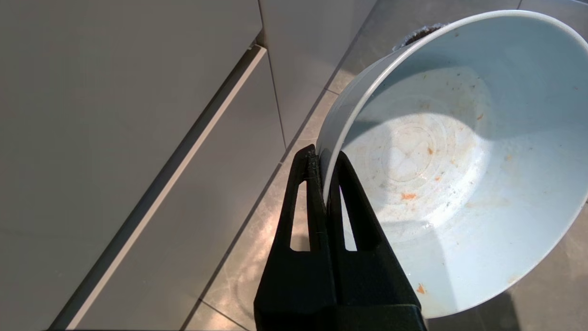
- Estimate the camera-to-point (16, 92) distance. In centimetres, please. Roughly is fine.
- Looks like 15 cm.
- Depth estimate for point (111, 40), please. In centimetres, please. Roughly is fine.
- It's 19 cm away.
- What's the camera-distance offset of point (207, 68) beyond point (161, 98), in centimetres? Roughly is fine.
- by 4 cm
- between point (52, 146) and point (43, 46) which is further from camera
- Point (52, 146) is more distant.
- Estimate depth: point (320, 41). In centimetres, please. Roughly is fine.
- That's 54 cm.
